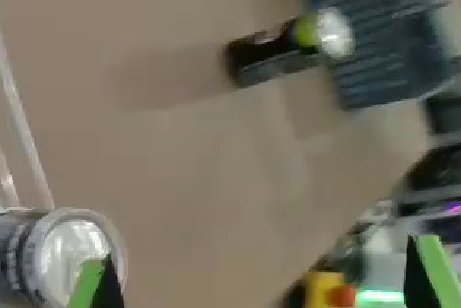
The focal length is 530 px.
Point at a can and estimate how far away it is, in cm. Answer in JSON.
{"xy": [293, 47], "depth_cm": 53.5}
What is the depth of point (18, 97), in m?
0.387
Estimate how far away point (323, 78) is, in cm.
77.3
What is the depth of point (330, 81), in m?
0.786
